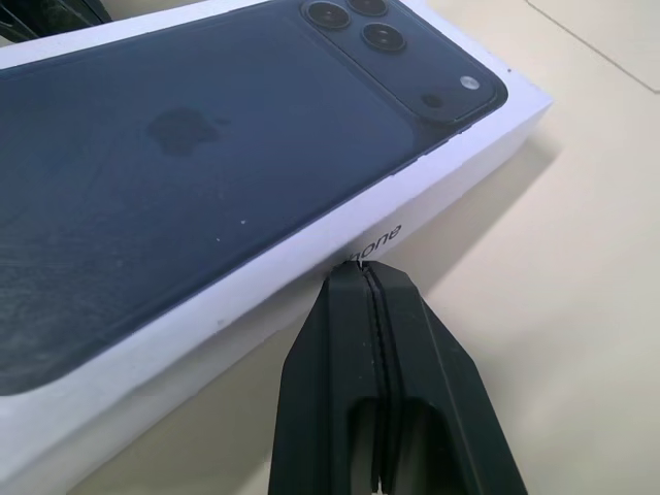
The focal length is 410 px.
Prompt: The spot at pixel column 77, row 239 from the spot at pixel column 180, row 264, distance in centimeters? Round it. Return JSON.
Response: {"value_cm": 2}

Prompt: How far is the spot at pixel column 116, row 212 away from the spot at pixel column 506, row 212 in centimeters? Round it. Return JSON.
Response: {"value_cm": 12}

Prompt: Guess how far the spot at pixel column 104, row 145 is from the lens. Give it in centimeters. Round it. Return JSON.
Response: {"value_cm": 9}

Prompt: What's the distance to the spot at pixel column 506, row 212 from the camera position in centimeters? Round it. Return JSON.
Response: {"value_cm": 14}

